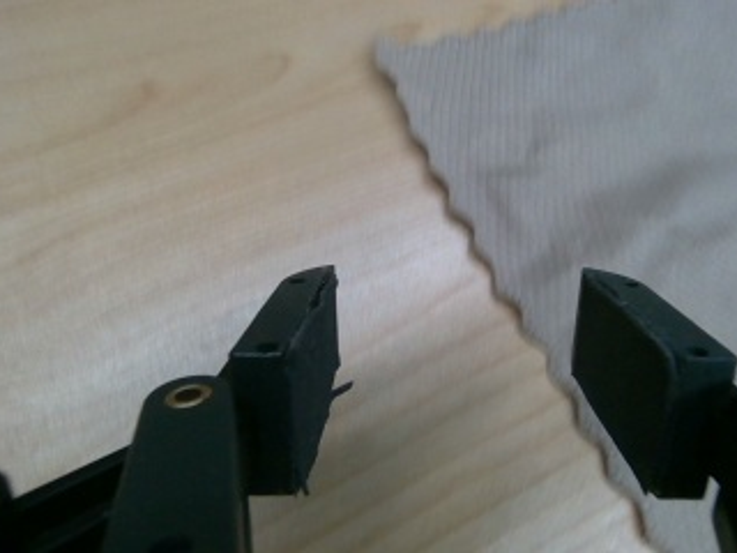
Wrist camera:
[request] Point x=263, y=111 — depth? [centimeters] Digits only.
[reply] 15.7
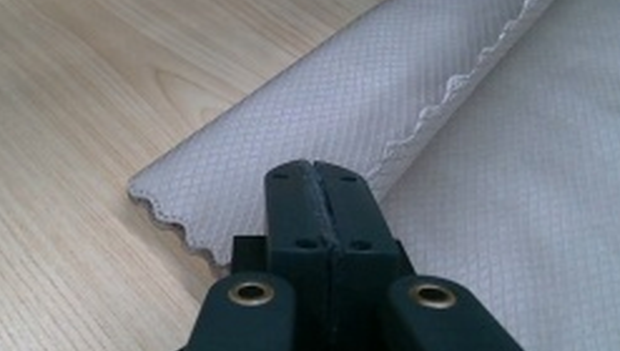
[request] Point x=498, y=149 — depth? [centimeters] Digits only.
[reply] 19.4
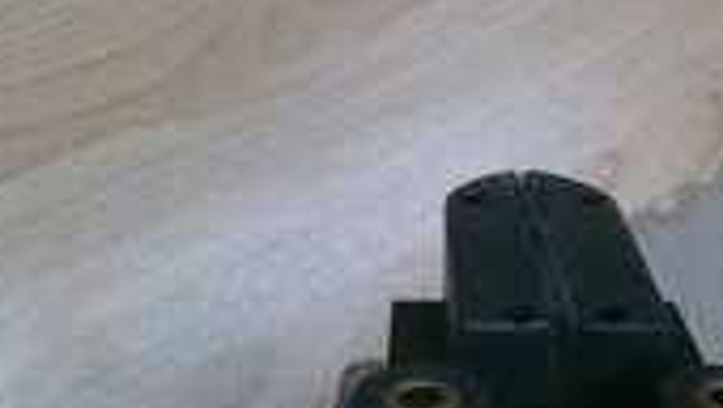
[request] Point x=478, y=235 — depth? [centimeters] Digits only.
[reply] 10.3
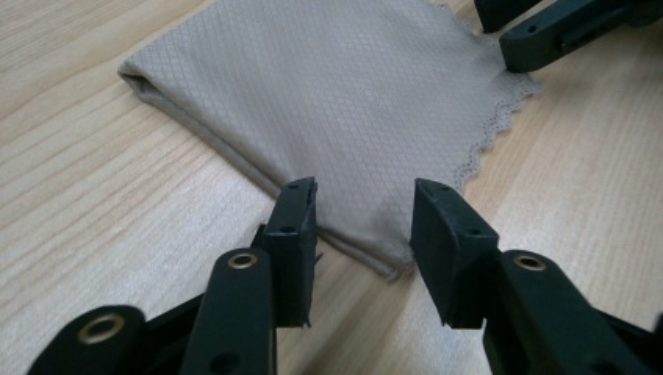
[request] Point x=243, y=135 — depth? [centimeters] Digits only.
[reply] 12.7
